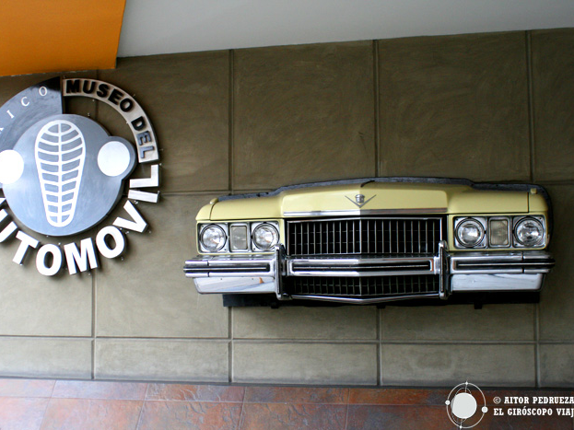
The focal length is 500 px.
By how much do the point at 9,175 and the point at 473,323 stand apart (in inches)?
148

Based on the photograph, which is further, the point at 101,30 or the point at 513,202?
the point at 101,30

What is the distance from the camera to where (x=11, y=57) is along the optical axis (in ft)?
13.1

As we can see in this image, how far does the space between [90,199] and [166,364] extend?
141 centimetres

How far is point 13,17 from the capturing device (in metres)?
3.54

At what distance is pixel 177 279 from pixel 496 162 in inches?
99.2

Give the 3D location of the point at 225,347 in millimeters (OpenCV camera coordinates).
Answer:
(-466, 1000, 3790)

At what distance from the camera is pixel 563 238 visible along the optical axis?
3.54 m

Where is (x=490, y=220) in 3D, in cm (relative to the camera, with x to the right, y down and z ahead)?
(118, 3, 294)

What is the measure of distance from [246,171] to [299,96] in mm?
709

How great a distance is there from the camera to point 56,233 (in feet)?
13.0

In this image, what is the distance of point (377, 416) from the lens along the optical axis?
132 inches

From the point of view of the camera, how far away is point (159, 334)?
3877 millimetres

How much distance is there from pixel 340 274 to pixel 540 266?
1.09m

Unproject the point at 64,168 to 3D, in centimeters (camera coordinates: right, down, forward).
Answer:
(-177, -37, 399)

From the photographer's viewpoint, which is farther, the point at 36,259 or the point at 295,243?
the point at 36,259

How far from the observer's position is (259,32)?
12.4ft

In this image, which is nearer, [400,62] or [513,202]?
[513,202]

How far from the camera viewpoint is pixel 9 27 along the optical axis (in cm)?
364

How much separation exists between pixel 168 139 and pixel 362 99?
1.54 meters

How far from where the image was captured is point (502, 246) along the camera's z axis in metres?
2.94
